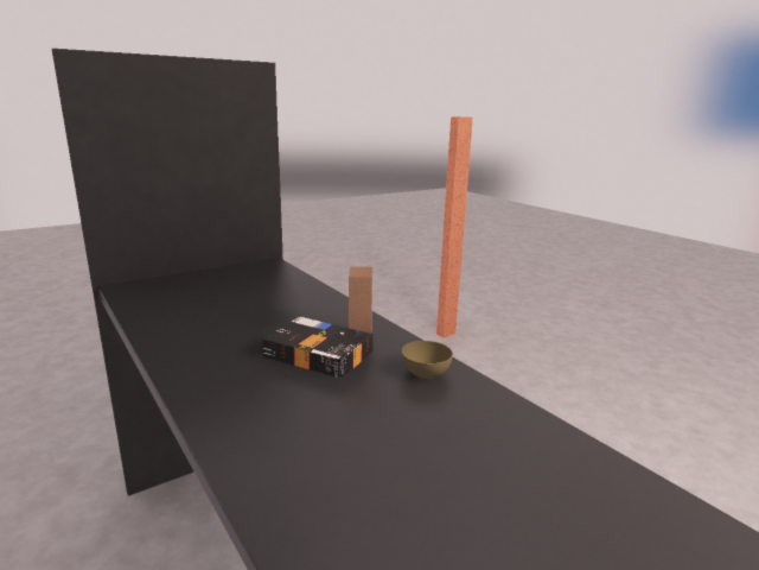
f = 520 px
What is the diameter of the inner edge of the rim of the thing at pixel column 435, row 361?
About 3.5 inches.
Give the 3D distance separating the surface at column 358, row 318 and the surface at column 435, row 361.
About 6.8 inches.
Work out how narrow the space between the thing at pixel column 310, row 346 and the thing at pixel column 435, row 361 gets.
About 3.0 inches.
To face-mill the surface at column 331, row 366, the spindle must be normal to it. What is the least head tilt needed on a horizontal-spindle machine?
About 0°.
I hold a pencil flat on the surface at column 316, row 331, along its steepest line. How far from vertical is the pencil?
About 90°.
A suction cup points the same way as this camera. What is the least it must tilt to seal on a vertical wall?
About 20°.
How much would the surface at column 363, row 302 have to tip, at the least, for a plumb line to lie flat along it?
About 0°.
